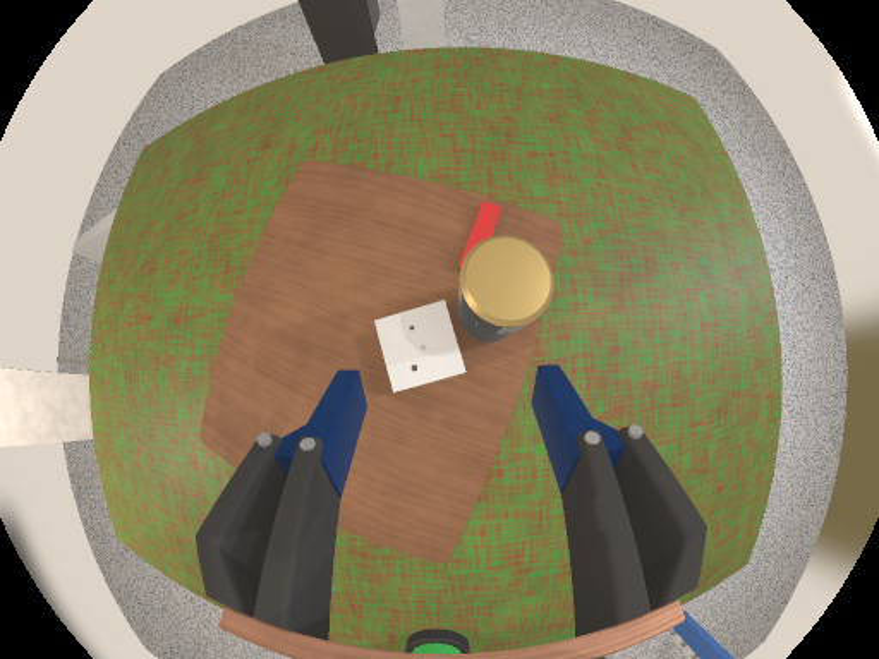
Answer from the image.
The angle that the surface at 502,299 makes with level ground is 0 deg.
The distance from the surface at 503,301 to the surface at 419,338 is 10 cm.
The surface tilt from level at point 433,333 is 0 deg.
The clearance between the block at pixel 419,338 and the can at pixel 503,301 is 1 cm.
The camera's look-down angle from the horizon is 82 deg.
